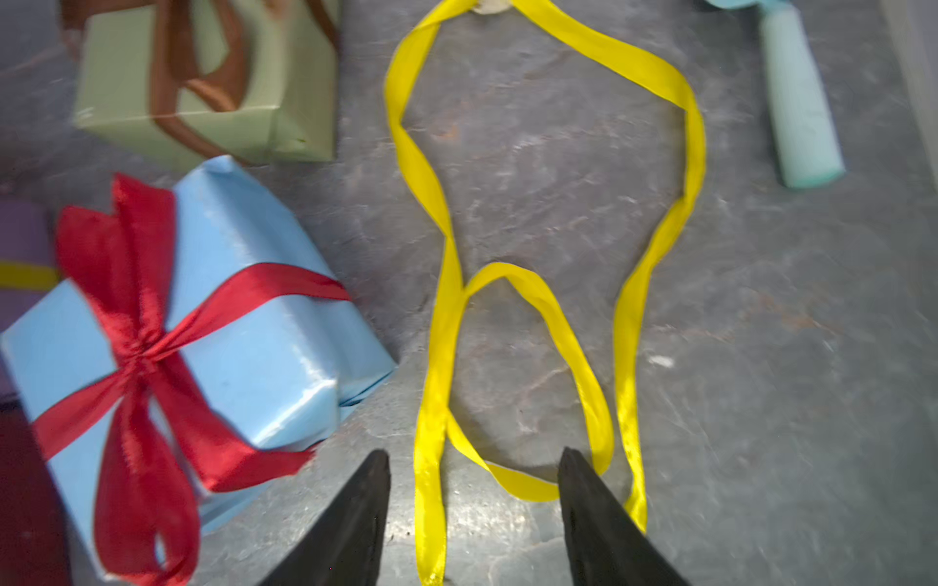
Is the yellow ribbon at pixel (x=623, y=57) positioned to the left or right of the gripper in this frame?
Right
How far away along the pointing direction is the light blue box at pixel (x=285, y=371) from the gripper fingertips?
5.1 centimeters
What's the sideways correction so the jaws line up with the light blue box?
8.3 centimeters to the left
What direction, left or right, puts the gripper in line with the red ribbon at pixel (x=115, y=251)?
Left
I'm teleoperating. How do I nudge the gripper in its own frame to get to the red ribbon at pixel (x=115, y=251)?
16.1 centimeters to the left, 3.4 centimeters up, 7.4 centimeters forward
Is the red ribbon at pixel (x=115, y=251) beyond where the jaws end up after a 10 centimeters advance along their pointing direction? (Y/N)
N
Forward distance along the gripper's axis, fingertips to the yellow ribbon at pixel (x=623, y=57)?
21.9 centimeters
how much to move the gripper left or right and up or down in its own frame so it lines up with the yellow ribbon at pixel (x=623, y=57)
10.8 centimeters to the right, 11.9 centimeters up
